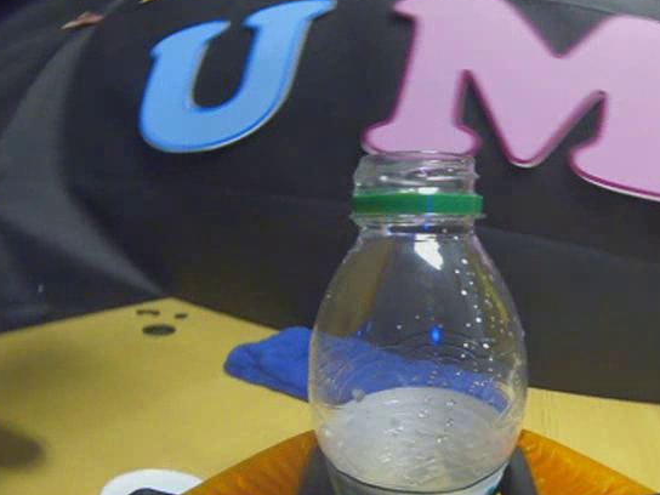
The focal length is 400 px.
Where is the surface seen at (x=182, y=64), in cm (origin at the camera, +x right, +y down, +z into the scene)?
(-29.1, -40.1, 64.9)

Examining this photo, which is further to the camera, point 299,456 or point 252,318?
point 252,318

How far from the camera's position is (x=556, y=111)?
421mm

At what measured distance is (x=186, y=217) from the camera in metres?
0.703

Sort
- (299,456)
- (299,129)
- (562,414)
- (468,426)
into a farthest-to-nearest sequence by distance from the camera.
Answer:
1. (299,129)
2. (562,414)
3. (299,456)
4. (468,426)

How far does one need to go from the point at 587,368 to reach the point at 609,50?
50.4cm

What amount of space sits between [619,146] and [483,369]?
475 mm

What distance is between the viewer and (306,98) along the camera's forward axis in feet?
1.865

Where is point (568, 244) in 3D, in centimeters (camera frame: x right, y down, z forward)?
(29.8, -1.6, 44.4)

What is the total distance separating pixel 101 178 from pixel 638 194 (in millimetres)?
884

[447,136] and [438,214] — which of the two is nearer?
[438,214]

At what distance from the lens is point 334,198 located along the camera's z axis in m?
0.577

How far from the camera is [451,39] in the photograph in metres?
0.460

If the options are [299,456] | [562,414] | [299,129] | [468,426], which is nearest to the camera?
[468,426]

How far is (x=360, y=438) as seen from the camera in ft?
0.303

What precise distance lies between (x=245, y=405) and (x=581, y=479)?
37.9cm

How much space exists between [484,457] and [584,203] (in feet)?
1.491

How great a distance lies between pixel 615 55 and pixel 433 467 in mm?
564

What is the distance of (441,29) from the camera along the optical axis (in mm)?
464

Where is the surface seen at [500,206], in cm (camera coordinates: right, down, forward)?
(21.3, -6.6, 47.8)

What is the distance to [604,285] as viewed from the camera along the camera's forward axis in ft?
1.396

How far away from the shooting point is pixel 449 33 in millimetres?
460

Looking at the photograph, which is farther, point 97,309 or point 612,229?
point 97,309
